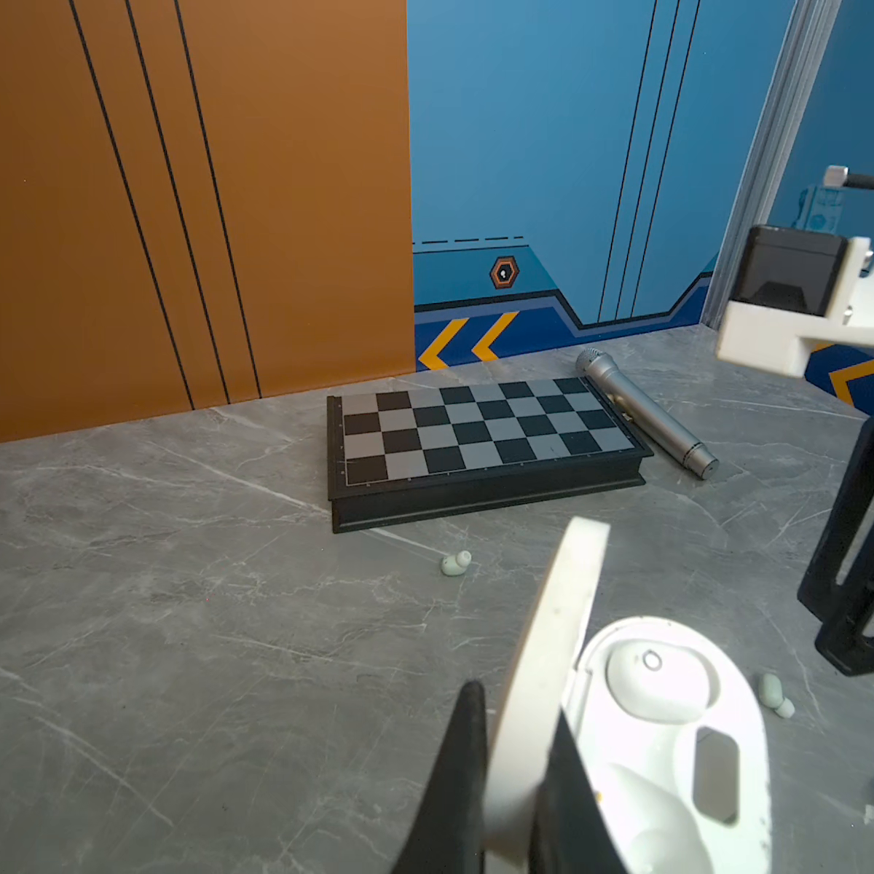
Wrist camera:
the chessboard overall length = 312 mm.
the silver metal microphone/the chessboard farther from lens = The silver metal microphone.
